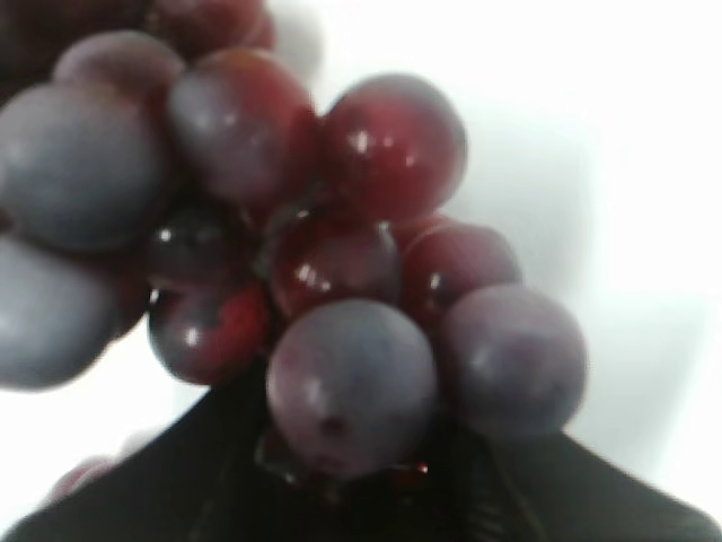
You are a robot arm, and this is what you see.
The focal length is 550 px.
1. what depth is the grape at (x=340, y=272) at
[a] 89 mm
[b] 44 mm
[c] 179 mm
[a]
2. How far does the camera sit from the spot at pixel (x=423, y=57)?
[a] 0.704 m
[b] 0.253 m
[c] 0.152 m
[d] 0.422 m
[c]
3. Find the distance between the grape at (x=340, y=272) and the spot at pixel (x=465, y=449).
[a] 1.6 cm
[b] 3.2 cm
[b]
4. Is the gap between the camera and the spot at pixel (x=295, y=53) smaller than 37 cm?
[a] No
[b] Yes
[b]
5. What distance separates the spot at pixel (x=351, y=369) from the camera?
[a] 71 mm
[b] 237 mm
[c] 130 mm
[a]
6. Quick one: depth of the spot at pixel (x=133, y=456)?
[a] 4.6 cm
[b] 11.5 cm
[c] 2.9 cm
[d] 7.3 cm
[d]
